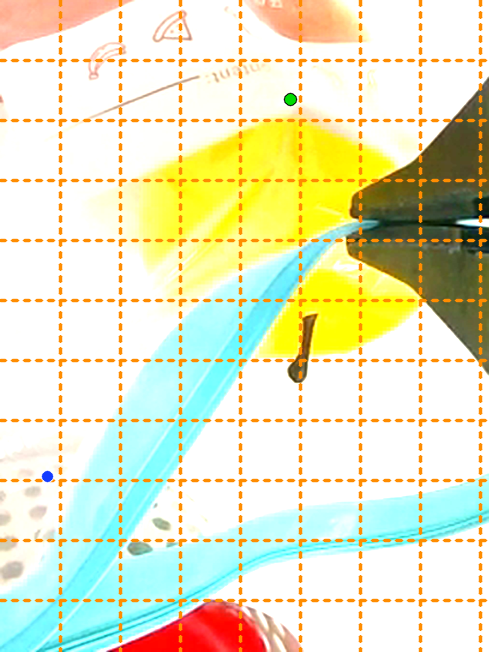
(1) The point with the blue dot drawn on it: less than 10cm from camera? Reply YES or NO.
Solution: NO
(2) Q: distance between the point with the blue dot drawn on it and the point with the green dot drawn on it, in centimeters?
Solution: 15.2cm
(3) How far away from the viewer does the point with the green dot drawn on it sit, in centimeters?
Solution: 19.8cm
